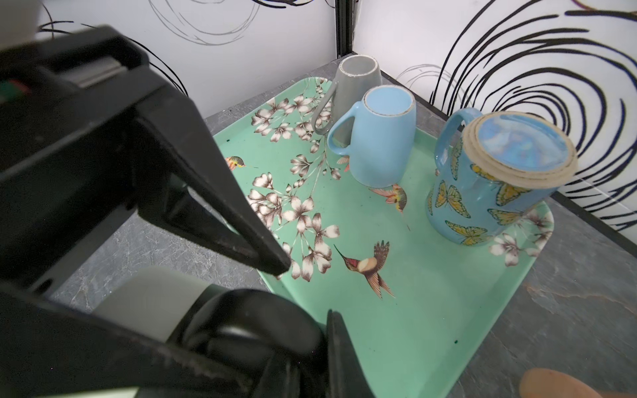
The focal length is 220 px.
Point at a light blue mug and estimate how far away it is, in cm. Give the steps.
Position in the image: (379, 148)
Edges: (349, 169), (415, 104)
Size in pixels = √((415 − 349)² + (169 − 104)²) = 93 px
Real size ≈ 11.4 cm
Distance = focal length × real size ÷ size in pixels = 220 × 11.4 ÷ 93 = 27.0 cm
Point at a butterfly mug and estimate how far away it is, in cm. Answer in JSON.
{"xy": [483, 192], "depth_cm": 19.7}
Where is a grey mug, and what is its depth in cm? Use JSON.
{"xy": [355, 86], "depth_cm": 29.8}
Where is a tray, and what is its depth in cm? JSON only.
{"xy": [430, 310], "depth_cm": 23.3}
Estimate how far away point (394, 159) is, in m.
0.28
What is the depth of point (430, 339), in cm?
22.1
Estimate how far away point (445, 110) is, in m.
0.41
